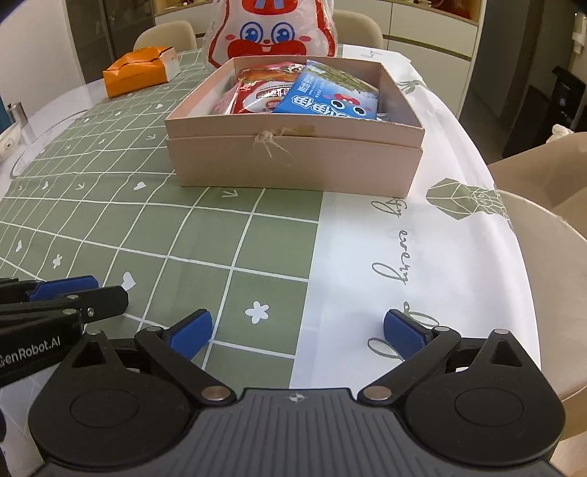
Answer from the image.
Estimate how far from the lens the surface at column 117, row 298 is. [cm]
14.5 cm

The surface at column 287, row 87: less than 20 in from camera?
Yes

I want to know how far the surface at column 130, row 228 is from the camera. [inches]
7.9 in

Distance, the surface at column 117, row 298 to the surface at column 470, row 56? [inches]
59.6 in

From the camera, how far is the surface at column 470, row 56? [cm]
86.4 cm

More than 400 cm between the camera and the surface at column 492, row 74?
No

